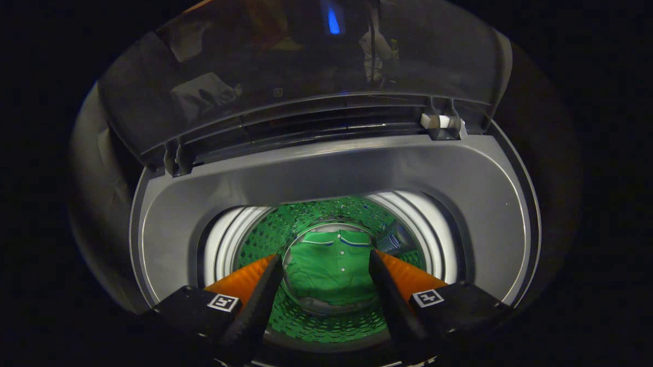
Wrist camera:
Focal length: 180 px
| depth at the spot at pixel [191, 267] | 107 mm |
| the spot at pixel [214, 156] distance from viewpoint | 117 mm |
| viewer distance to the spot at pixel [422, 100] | 101 mm |
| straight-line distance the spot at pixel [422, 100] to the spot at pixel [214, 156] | 165 mm |
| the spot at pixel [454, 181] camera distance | 113 mm |
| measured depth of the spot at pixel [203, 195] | 117 mm |
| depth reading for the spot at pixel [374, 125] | 117 mm |
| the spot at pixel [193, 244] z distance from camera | 119 mm |
